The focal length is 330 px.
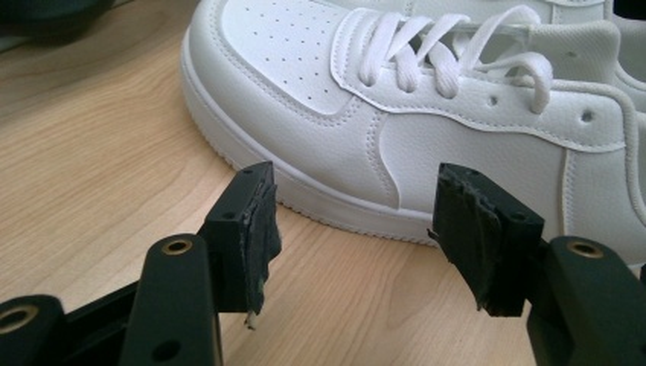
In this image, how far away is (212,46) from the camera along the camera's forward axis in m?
0.148

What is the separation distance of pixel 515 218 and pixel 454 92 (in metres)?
0.075

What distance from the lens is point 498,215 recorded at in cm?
7.5

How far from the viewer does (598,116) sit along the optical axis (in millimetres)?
121

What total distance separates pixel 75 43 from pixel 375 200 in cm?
18.8

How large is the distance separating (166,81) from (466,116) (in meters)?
0.162

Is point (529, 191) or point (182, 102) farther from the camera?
point (182, 102)

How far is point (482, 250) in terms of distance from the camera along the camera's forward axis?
8.1 cm

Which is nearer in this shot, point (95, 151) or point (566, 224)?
point (566, 224)

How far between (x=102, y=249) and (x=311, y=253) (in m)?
0.093

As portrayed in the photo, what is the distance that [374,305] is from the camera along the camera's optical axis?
164 mm

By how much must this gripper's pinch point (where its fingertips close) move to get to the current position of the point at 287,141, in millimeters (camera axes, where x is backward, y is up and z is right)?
(-31, 20, -25)

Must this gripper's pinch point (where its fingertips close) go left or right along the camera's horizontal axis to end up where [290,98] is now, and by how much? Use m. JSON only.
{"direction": "left", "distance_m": 0.024}

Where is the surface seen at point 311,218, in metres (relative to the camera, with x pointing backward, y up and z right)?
(-0.175, -0.019, -0.006)

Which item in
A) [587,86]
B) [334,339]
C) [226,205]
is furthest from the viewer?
[334,339]

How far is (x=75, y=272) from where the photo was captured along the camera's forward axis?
13.6 cm

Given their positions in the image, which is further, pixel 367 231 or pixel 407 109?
pixel 367 231

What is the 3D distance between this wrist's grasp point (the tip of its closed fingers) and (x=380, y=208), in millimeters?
50

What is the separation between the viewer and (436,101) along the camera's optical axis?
13.5 cm

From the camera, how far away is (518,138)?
13.1 centimetres

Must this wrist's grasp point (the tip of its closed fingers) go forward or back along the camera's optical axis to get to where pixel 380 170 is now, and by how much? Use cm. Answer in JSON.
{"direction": "forward", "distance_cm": 3.4}

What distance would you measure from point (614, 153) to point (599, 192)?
0.056 feet

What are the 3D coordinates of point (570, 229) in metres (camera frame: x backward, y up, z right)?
(-0.134, -0.019, 0.101)

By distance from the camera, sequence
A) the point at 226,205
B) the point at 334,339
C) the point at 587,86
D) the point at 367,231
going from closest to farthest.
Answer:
the point at 226,205 → the point at 587,86 → the point at 334,339 → the point at 367,231

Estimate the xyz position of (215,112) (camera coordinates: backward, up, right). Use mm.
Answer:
(-156, 33, -51)

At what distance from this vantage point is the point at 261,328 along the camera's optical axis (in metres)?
0.145

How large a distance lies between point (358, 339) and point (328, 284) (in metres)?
0.029
